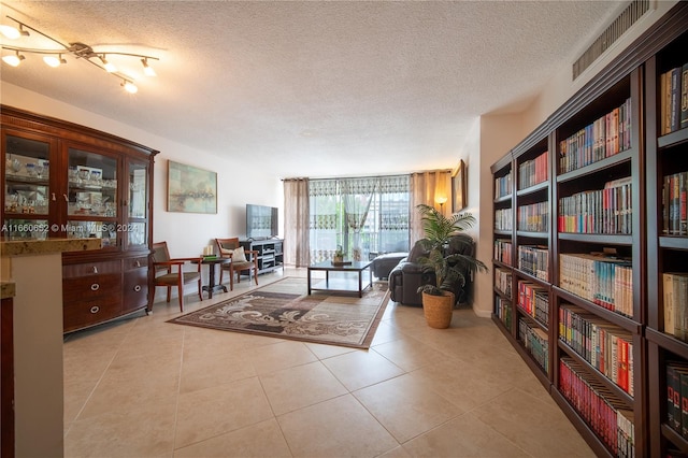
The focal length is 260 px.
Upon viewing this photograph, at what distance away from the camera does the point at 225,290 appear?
433 centimetres

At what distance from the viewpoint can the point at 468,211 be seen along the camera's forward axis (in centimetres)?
411

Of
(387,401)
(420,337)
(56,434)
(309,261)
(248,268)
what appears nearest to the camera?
(56,434)

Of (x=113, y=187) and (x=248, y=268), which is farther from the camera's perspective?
(x=248, y=268)

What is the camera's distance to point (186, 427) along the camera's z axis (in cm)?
144

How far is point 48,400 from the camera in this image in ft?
2.76

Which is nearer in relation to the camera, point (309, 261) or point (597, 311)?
point (597, 311)

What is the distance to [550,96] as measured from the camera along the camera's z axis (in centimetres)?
250

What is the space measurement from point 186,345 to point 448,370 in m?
2.33

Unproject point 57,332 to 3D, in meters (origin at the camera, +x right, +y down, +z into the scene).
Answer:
(-0.97, 0.35, 0.88)

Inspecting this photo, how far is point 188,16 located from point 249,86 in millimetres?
883

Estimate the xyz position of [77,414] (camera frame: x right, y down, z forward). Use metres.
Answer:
(-1.57, 1.09, 1.53)

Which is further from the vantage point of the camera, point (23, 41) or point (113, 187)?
point (113, 187)

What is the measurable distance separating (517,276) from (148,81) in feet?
12.8

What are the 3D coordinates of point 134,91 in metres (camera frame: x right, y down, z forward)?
(-1.98, -1.30, 2.46)

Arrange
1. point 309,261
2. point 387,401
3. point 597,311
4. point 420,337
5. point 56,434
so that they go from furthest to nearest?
1. point 309,261
2. point 420,337
3. point 387,401
4. point 597,311
5. point 56,434

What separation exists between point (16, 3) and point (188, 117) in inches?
68.3

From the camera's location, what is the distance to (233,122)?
346 cm

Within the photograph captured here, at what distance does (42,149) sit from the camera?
2486mm

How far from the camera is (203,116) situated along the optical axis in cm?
328

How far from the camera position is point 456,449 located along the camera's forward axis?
50.4 inches

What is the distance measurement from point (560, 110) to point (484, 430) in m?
1.93

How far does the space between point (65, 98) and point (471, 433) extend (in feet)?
15.6
